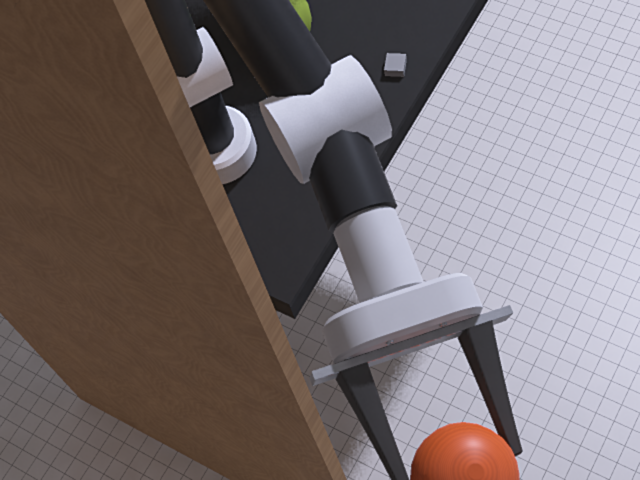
How much depth separates the block at (395, 65) from the surface at (448, 88)?
=> How much farther the surface at (448, 88) is than the block at (395, 65) from the camera: 0.96 meters.
In this image, which is closer: the surface at (216, 133) or the surface at (417, 445)?
=> Out of the surface at (216, 133) and the surface at (417, 445), closest to the camera is the surface at (216, 133).
Please estimate how far the surface at (407, 164) lies from the block at (395, 65).
=> From the surface at (407, 164) to the block at (395, 65) it is 0.90 meters.
The surface at (372, 394): less than 0.3 meters from camera? Return a boolean.
=> false
